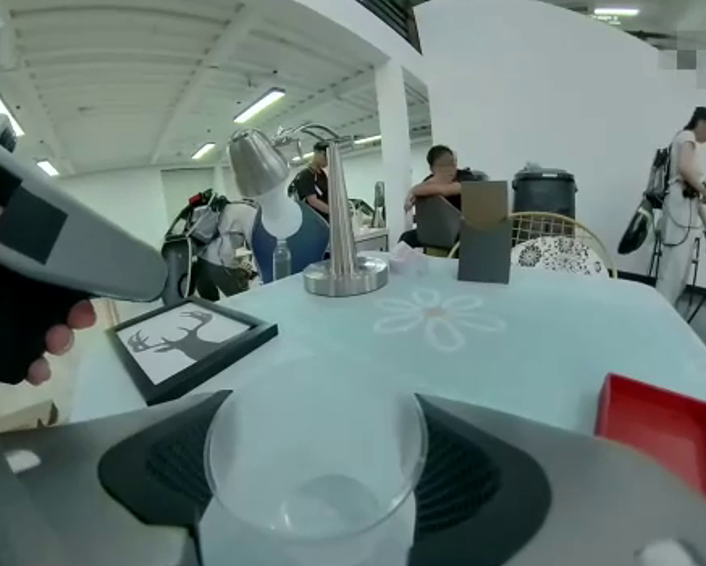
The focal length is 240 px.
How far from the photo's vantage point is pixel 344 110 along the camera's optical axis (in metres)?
3.669

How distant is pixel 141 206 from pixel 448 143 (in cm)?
569.1

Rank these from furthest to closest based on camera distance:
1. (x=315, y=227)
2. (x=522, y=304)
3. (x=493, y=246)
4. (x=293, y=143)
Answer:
(x=315, y=227)
(x=493, y=246)
(x=522, y=304)
(x=293, y=143)

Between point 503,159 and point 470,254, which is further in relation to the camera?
point 503,159

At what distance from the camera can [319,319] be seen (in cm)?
29.9

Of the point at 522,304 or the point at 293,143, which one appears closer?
the point at 293,143

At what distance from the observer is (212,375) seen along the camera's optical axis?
7.56 inches

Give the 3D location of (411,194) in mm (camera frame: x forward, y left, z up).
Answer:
(1754, -439, 648)

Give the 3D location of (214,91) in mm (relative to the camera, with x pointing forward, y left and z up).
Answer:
(2386, 1747, 2540)

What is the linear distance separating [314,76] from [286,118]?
3.995 feet

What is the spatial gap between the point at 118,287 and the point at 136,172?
20.047 ft

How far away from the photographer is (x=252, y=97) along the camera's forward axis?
9.316ft

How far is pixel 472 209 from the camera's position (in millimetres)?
393

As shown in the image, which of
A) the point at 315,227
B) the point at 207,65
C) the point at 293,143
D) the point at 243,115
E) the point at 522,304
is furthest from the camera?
the point at 243,115

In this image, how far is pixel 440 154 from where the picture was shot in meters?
1.591

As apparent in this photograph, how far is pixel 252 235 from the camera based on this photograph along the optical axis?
1.088 metres

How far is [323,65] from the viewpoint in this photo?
94.07 inches

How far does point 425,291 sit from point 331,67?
343.9 cm

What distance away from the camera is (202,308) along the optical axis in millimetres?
313

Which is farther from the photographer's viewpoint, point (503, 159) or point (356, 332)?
point (503, 159)

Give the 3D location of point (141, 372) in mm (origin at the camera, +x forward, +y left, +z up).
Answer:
(171, 195, -86)

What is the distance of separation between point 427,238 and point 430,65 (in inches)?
96.86

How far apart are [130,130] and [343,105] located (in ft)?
11.625
